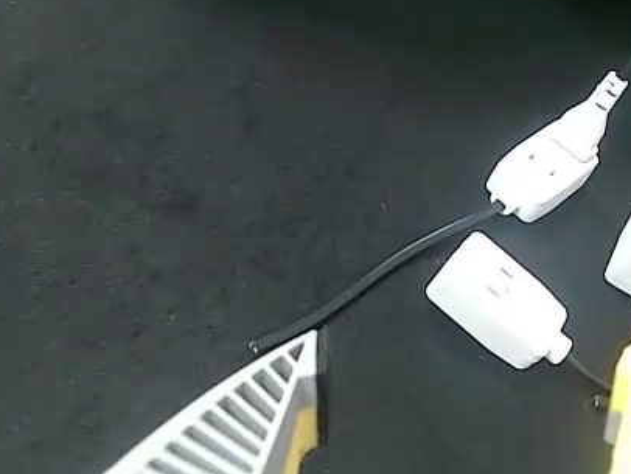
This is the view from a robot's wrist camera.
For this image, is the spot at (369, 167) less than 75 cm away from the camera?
yes
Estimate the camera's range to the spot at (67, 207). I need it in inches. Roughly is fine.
I'd estimate 11 in.
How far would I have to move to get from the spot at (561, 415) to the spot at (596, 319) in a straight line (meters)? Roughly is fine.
They're about 0.05 m apart.
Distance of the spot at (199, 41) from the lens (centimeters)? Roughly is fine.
About 34 cm from the camera.
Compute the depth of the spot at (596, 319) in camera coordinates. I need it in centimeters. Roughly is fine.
Roughly 28 cm from the viewpoint.
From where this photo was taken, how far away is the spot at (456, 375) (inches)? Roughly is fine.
Close to 10 in.
